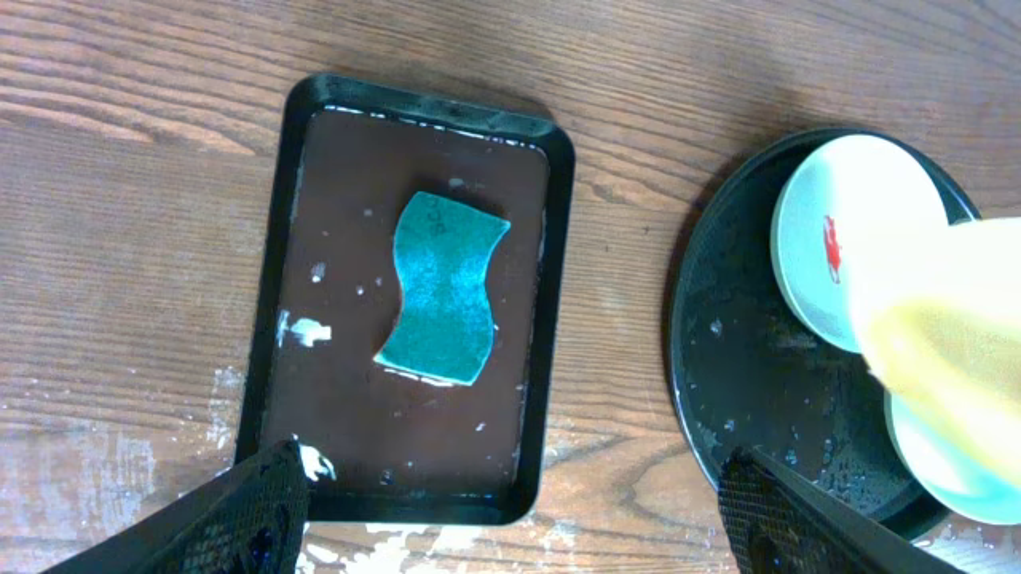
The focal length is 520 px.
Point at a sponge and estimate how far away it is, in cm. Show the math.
Pixel: (441, 289)
Edge pixels: (429, 379), (457, 201)
Size in pixels = √((457 - 429)² + (379 - 201)²) = 180 px
Actual size ≈ 12.1 cm
Depth = focal length × actual size / size in pixels = 520 × 12.1 / 180 = 35.0 cm
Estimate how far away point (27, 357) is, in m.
0.306
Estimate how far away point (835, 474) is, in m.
0.446
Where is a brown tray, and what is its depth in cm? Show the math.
Pixel: (319, 239)
Edge pixels: (379, 522), (440, 100)
Size in pixels = √((440 - 379)² + (522 - 100)²) = 426 px
Actual size ≈ 28.1 cm
Depth = focal length × actual size / size in pixels = 520 × 28.1 / 426 = 34.3 cm
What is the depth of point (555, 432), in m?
0.389
